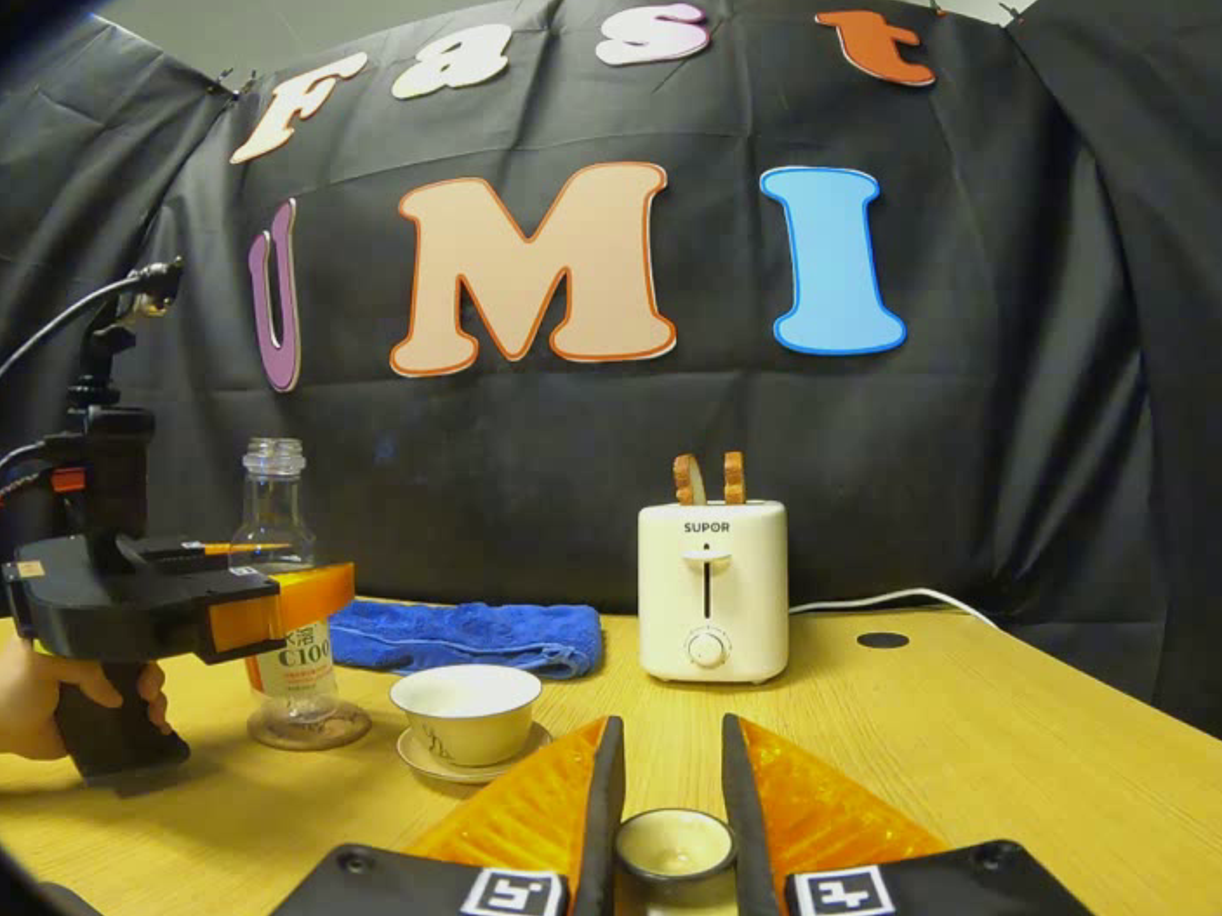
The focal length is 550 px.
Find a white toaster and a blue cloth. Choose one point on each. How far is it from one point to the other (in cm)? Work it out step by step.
White toaster: pixel (713, 546), depth ≈ 43.7 cm
Blue cloth: pixel (388, 638), depth ≈ 48.5 cm
Difference in the image plane ≈ 34.2 cm
Depth difference = 48.5 − 43.7 = 4.8 cm
Distance = √(difference in the image plane² + depth difference²) = √(34.2² + 4.8²) = 34.5 cm
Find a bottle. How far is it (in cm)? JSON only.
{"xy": [303, 720], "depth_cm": 27.4}
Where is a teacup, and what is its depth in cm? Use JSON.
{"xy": [473, 716], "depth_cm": 25.3}
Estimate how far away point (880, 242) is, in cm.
62.7
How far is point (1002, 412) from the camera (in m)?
0.61
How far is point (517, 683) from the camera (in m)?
0.31
